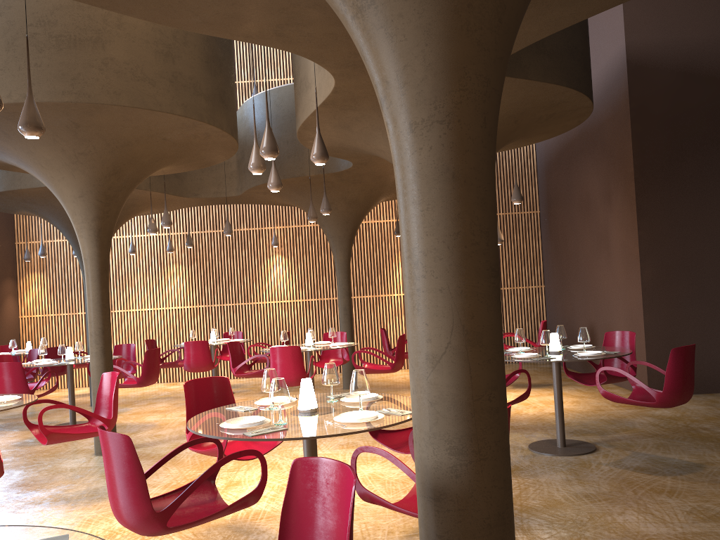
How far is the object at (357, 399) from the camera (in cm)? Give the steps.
Edges: (341, 401), (382, 396)
Real size: about 32.0 cm
Apparent size = sqrt((382 - 341)^2 + (401 - 396)^2) = 41 px
Focal length: about 620 px
Distance = focal length * real size / apparent size = 620 * 32.0 / 41 = 483.9 cm
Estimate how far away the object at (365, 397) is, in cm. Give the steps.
Edges: (340, 400), (381, 395)
Real size: about 31.2 cm
Apparent size = sqrt((381 - 340)^2 + (400 - 395)^2) = 41 px
Distance = focal length * real size / apparent size = 620 * 31.2 / 41 = 471.8 cm
